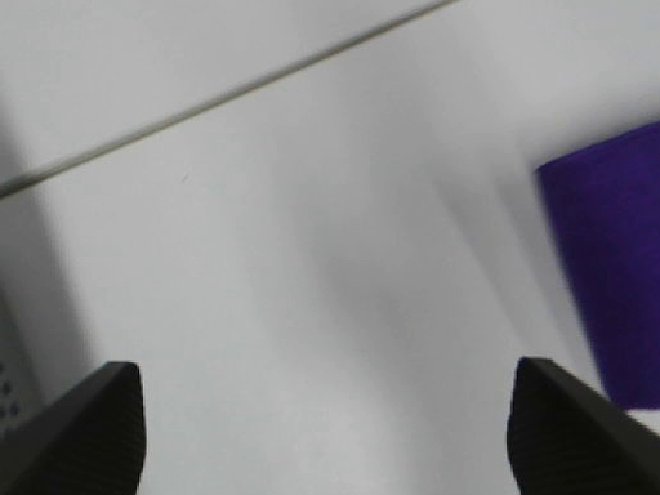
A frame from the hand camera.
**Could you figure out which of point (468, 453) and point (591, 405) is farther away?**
Point (468, 453).

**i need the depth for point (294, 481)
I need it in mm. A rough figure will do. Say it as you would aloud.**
Three hundred twelve millimetres.

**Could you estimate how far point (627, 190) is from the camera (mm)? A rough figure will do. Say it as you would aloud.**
Three hundred eight millimetres.

